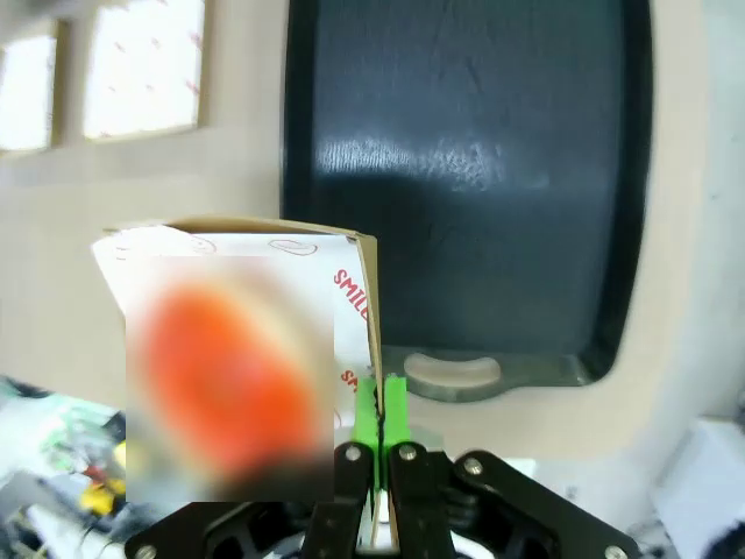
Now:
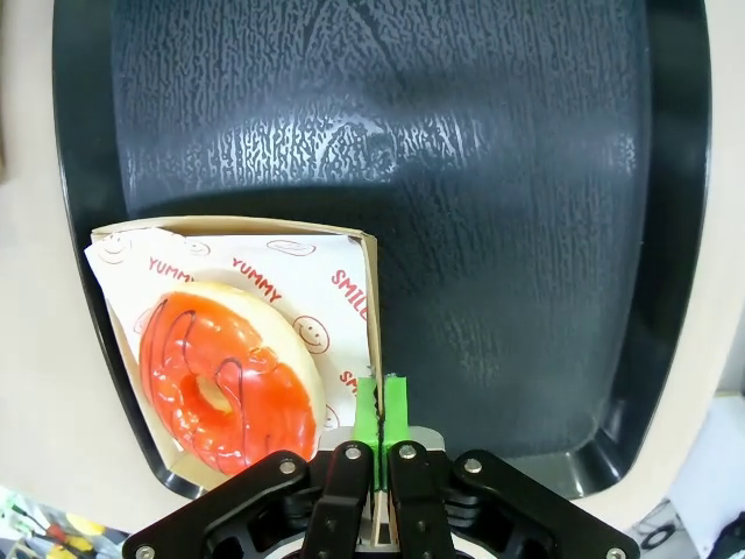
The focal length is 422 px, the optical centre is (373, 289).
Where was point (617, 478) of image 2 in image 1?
[603, 373]
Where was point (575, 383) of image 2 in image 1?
[573, 300]
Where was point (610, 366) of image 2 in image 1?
[596, 292]
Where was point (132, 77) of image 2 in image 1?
[328, 80]
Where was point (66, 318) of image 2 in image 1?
hidden
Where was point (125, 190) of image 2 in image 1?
[313, 147]
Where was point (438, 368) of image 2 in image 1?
[491, 277]
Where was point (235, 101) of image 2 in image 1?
[394, 107]
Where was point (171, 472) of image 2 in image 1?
hidden
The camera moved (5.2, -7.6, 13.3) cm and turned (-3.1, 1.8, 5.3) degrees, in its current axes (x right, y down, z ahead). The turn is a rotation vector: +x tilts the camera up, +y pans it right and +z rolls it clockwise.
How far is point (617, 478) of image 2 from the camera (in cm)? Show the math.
In image 1: (603, 373)
Lens distortion: too large to triangulate
Depth ≈ 20.6 cm
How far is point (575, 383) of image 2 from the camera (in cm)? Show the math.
In image 1: (573, 300)
Lens distortion: too large to triangulate
Depth ≈ 20.9 cm
